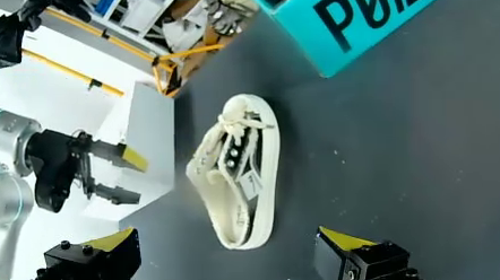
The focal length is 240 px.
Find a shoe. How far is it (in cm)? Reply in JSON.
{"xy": [233, 164], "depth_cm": 32.5}
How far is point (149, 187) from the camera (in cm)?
54.6
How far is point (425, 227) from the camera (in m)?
0.19
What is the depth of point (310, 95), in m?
0.36
